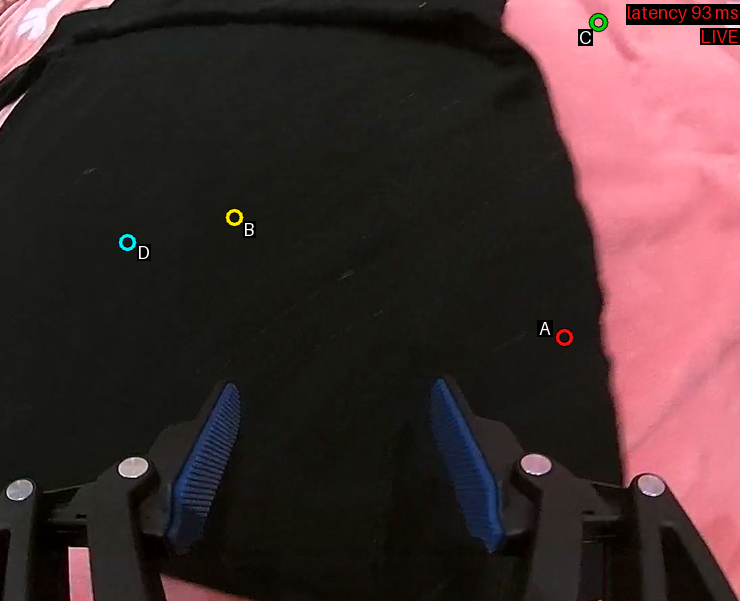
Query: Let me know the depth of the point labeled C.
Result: 34.3 centimeters
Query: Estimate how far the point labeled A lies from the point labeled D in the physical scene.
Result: 19.8 centimeters
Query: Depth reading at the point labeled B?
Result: 17.5 centimeters
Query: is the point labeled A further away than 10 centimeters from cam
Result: Yes
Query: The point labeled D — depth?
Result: 17.0 centimeters
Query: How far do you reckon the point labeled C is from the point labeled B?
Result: 45.7 centimeters
